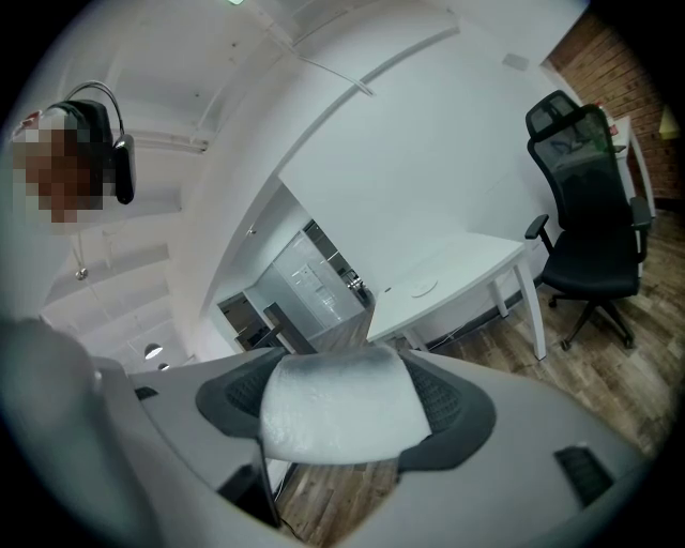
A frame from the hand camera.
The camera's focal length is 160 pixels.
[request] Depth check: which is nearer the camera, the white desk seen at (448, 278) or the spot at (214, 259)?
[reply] Should be the white desk seen at (448, 278).
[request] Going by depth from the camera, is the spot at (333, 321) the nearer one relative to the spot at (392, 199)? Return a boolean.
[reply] False
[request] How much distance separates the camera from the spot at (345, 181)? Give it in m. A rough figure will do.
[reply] The depth is 1.1 m.
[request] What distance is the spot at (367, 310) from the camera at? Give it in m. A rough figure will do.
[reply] I'd estimate 3.6 m.
